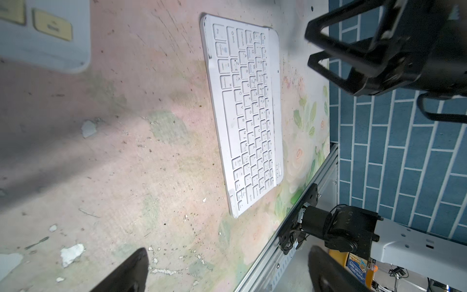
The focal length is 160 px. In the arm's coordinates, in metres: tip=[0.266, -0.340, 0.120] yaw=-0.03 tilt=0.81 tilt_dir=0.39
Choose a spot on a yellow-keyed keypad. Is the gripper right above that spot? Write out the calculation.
Yellow-keyed keypad: pixel (51, 24)
Spot straight below the gripper: (159, 194)
Gap right in the image ~ -0.059 m
Gap up in the image ~ 0.113 m
Image right, in the arm's axes = (cos(yaw), sin(yaw)) = (cos(-0.03), sin(-0.03)) = (1.000, -0.030)
Image up, in the arm's axes = (-sin(yaw), cos(yaw)) = (0.030, 1.000)
Move = gap right * image right + gap up * image up = -0.059 * (1.000, -0.030) + 0.113 * (0.030, 1.000) = (-0.056, 0.115) m
Target = tip + move = (0.266, -0.340) + (-0.056, 0.115) = (0.210, -0.225) m
Distance to move = sqrt((-0.056)**2 + 0.115**2) = 0.128 m
Lined up (within 0.02 m)? 0.128 >= 0.02, so no
